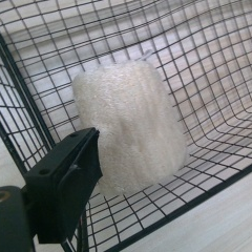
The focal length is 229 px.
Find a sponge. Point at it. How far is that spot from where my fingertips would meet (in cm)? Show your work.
Where the fingertips would meet: pixel (180, 141), depth ≈ 11.4 cm
Sponge: pixel (129, 126), depth ≈ 13.1 cm
Forward = object depth − fingertip depth = 13.1 − 11.4 = 1.7 cm
Right of the fingertips ≈ -2.7 cm
Down from the fingertips ≈ -0.7 cm
Distance = √(forward² + right² + down²) = √(1.7² + (-2.7)² + (-0.7)²) = 3.3 cm
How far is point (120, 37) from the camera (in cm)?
18.9
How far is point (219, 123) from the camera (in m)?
0.225
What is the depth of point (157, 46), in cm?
20.1
